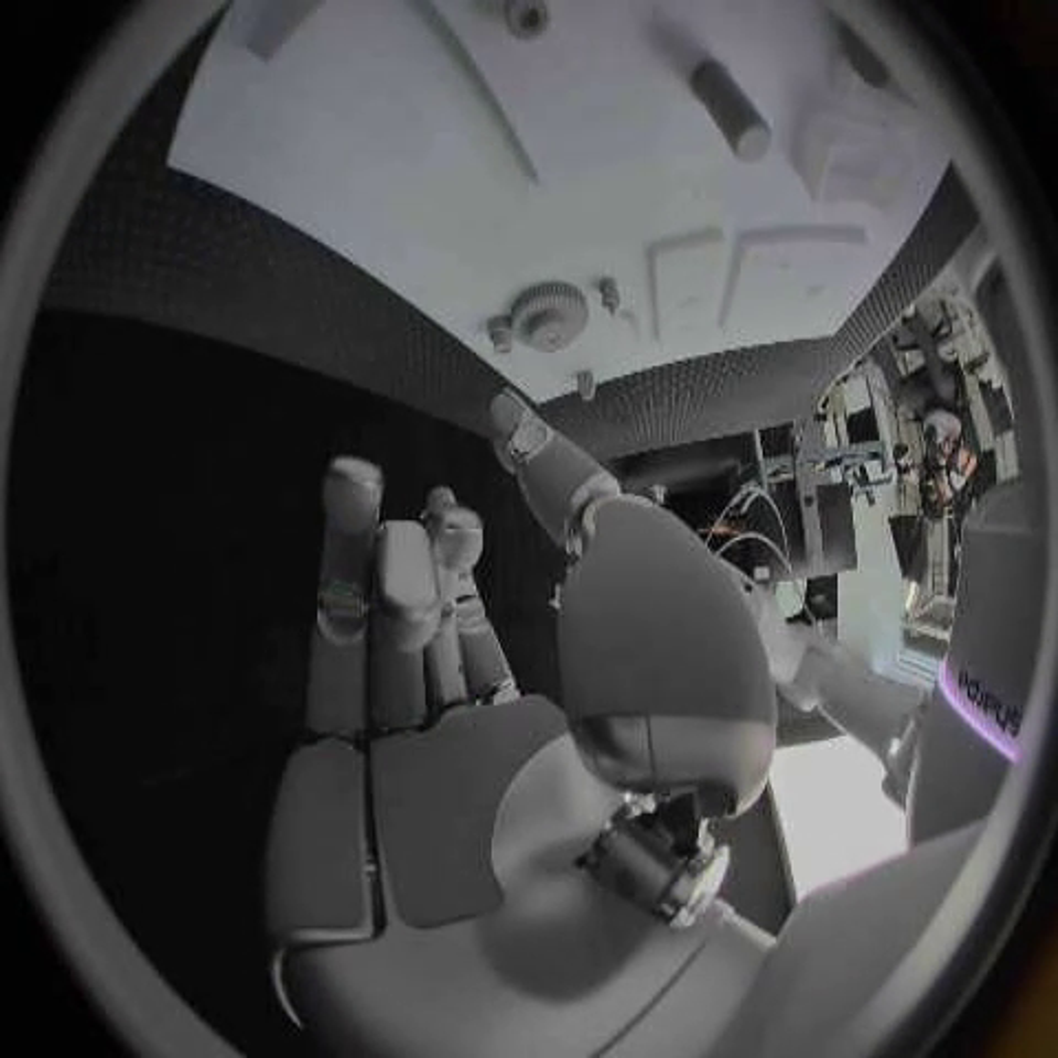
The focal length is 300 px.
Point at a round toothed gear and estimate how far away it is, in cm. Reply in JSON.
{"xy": [549, 318], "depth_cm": 19.5}
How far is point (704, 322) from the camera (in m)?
0.21
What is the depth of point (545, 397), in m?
0.36
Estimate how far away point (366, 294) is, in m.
0.16
